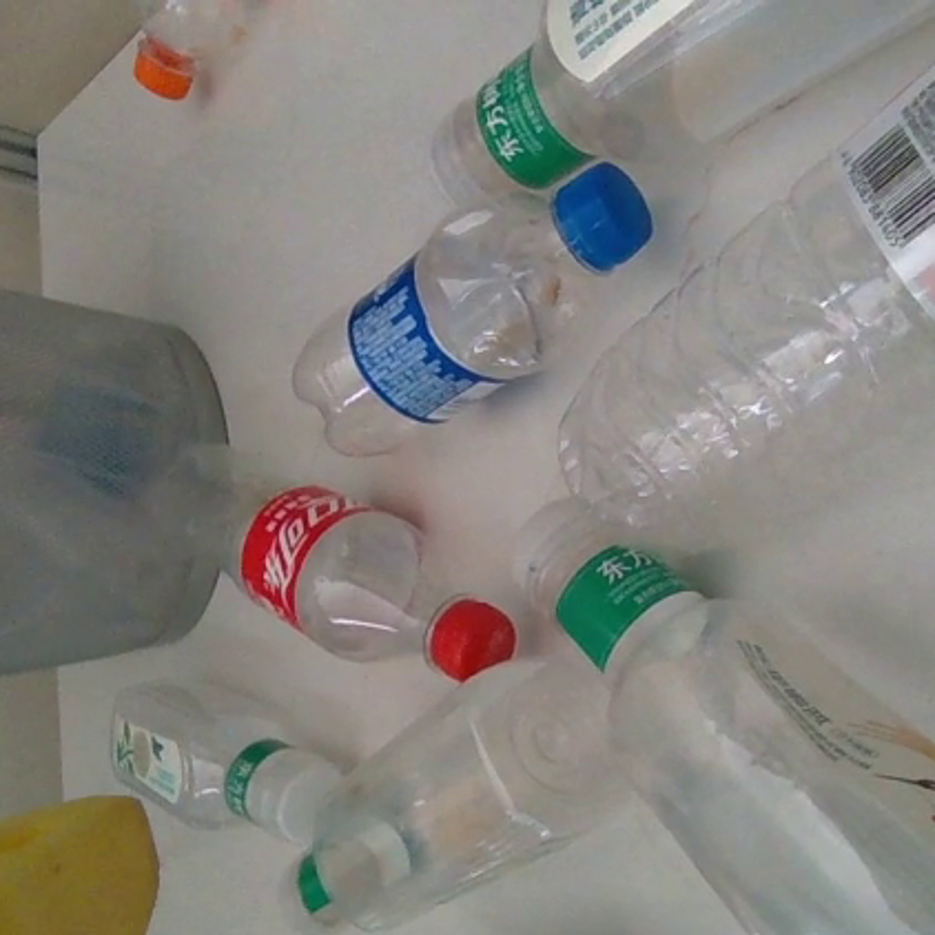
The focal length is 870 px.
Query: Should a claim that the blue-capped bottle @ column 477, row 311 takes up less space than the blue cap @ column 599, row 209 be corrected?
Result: yes
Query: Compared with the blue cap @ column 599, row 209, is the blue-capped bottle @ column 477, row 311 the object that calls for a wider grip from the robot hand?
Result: yes
